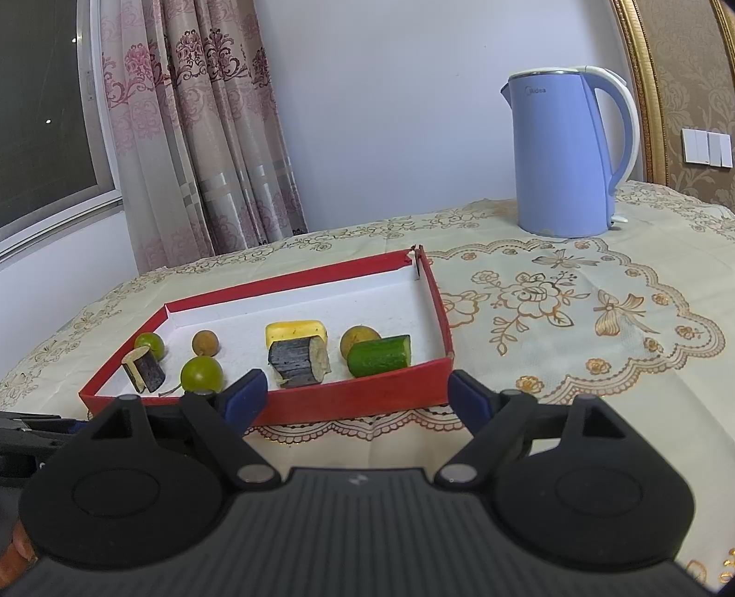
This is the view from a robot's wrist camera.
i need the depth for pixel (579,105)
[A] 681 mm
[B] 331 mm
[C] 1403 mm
B
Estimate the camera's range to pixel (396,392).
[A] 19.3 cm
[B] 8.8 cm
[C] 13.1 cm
A
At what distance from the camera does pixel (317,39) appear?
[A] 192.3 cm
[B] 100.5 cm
B
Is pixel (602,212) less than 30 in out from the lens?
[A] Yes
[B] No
A
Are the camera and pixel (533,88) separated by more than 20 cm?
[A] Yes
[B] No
A
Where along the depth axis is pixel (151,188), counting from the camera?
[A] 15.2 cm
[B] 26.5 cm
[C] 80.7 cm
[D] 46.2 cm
C
